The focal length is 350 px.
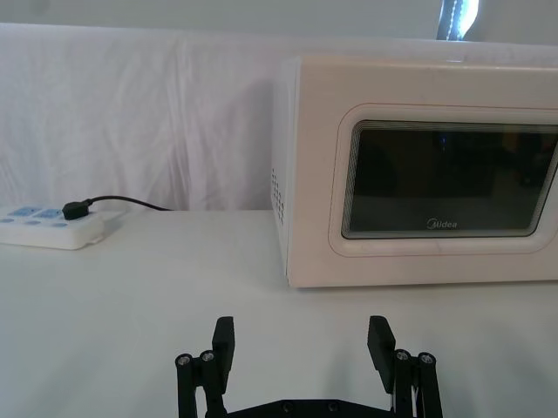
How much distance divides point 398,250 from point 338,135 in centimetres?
14.6

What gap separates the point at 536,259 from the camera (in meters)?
0.393

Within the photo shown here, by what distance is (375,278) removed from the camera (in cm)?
38.7

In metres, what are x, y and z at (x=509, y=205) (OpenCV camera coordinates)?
(0.246, -0.005, 0.370)

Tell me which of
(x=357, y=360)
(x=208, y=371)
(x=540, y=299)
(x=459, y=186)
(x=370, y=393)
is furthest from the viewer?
(x=540, y=299)

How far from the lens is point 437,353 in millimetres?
315

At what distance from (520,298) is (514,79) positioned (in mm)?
249

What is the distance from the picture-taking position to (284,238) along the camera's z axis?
1.325 feet

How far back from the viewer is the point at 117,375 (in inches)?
11.09

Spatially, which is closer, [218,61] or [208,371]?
[208,371]

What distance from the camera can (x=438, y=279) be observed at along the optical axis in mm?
393

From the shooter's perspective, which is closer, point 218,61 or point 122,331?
point 122,331

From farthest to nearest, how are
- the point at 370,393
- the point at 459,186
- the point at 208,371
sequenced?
1. the point at 459,186
2. the point at 370,393
3. the point at 208,371

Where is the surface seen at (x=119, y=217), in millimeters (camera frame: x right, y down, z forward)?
(-276, 14, 588)

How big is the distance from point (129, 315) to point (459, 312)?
350mm

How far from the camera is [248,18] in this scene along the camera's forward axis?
78.1 centimetres

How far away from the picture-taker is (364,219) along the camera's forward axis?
36.2cm

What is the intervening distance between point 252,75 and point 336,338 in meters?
0.471

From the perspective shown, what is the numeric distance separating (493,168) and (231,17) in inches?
26.12

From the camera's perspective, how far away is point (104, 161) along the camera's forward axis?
64.1 cm

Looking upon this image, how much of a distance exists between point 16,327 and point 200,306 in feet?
0.568

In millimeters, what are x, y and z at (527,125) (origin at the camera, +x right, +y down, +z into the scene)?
(237, -81, 331)
